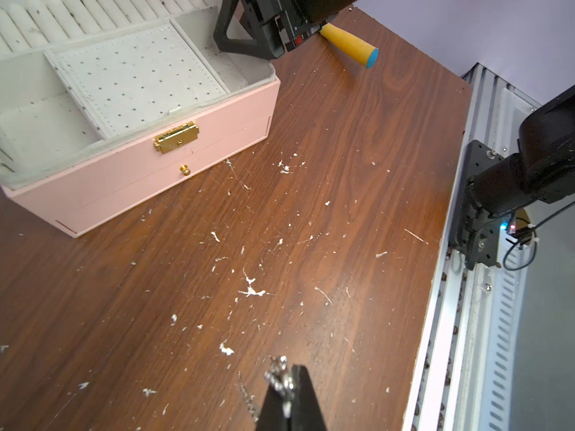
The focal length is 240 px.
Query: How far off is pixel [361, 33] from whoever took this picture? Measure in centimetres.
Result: 45.1 centimetres
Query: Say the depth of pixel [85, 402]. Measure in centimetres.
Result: 18.4 centimetres
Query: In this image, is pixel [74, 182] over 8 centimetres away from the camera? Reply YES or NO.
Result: YES
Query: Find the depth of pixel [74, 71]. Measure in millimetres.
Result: 222 millimetres
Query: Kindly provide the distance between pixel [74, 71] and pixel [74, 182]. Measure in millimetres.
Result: 114 millimetres
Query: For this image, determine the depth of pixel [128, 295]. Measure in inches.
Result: 8.5 inches
